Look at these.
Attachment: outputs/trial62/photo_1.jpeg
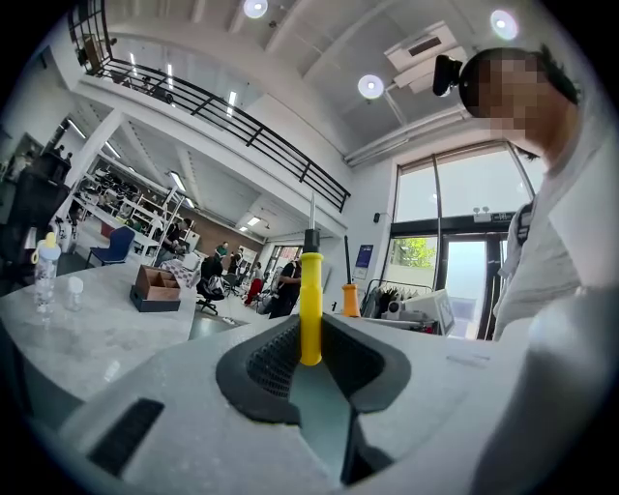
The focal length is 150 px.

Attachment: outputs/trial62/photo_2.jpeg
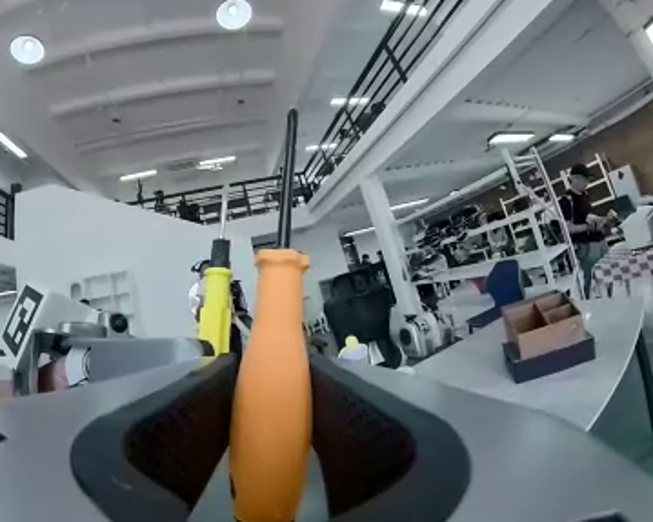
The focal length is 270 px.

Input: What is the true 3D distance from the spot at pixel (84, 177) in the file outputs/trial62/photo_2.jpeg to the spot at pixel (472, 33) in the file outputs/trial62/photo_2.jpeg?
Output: about 879 centimeters
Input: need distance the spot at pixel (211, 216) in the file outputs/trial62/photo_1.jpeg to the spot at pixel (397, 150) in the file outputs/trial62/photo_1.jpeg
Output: about 707 centimeters
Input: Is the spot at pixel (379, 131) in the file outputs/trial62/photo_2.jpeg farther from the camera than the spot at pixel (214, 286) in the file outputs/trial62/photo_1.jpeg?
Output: yes
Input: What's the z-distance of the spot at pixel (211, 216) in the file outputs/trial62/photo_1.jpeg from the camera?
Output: about 558 centimeters
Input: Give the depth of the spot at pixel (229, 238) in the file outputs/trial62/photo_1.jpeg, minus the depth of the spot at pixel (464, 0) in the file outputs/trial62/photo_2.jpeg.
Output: 379 centimeters
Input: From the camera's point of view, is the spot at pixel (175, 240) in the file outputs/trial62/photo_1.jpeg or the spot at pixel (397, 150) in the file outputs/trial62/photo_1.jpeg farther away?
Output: the spot at pixel (397, 150) in the file outputs/trial62/photo_1.jpeg
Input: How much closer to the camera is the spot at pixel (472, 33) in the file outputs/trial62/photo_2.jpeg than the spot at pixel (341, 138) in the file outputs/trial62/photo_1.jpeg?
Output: 188 centimeters
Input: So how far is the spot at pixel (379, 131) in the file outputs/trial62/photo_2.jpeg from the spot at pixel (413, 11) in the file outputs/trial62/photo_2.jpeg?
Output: about 151 centimeters
